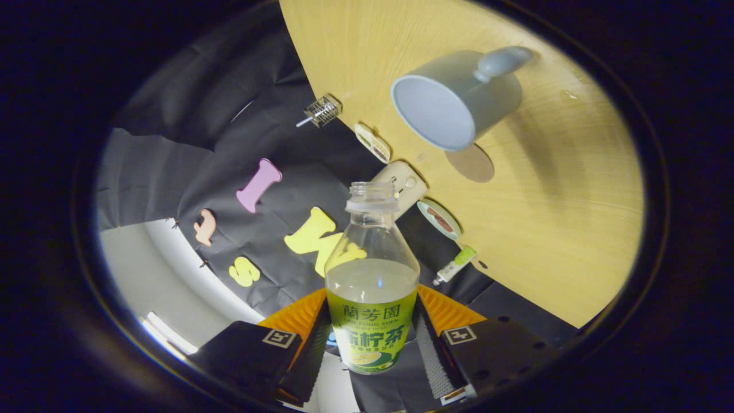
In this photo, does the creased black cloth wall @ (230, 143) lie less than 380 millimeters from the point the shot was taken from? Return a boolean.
False
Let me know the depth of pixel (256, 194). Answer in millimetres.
806 millimeters.
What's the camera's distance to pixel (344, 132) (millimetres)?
738 millimeters.
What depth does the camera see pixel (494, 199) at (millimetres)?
297 millimeters.
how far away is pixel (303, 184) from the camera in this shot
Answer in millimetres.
792 millimeters.
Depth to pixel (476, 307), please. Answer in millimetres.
785 millimeters.
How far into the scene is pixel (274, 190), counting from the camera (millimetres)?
797 millimeters.
